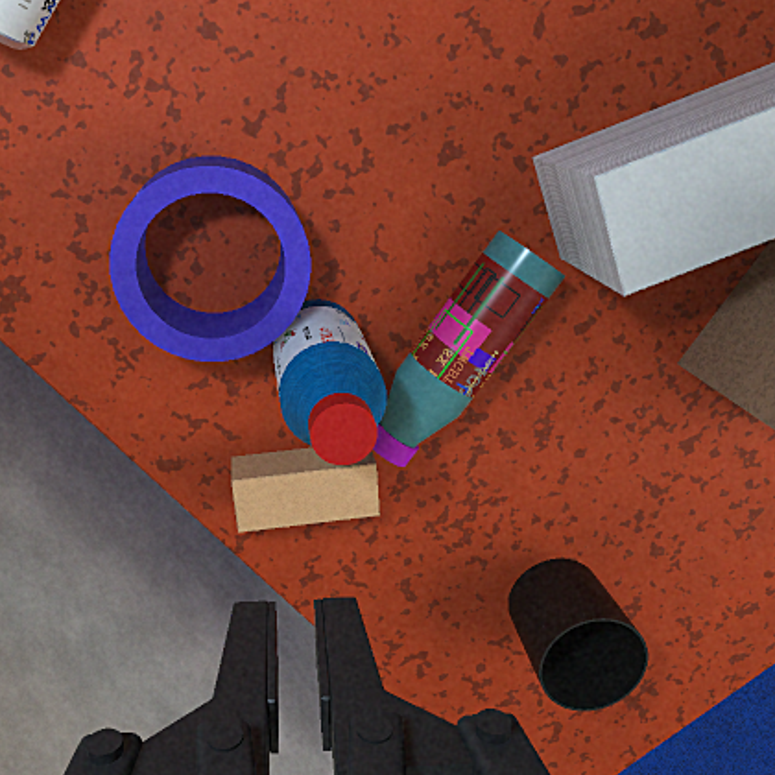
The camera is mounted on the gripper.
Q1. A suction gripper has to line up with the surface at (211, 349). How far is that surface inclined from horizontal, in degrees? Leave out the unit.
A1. 0

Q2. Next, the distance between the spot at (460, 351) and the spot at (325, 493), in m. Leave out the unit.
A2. 0.116

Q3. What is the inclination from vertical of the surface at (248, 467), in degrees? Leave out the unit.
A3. 0

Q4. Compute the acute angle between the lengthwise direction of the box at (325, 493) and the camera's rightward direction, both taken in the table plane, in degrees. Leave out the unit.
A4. 3

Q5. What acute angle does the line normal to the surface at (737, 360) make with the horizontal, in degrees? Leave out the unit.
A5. 0

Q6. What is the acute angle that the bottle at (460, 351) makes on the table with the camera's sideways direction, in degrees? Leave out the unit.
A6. 54

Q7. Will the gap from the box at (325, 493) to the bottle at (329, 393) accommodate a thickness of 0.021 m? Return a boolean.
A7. true

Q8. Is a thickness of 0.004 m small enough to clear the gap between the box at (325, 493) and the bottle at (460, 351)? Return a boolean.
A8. true

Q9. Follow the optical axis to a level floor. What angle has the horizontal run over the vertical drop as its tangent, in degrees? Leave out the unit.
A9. 24

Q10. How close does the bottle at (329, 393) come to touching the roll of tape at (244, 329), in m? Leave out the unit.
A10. 0.005

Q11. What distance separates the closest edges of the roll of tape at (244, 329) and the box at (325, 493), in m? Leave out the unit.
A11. 0.079

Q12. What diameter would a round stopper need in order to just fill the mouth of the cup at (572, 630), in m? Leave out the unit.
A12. 0.064

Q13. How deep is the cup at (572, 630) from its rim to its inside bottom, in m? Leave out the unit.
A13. 0.061

